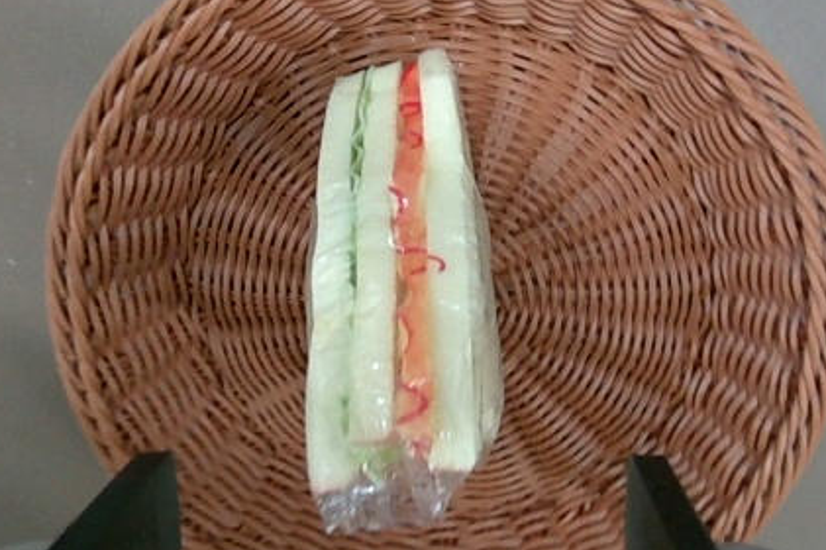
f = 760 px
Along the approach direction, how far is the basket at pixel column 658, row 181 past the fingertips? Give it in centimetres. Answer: Approximately 14.8 centimetres.
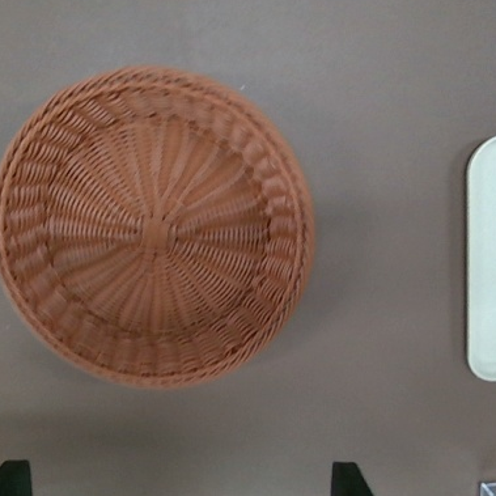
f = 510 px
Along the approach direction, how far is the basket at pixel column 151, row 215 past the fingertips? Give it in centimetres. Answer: Approximately 34.9 centimetres.
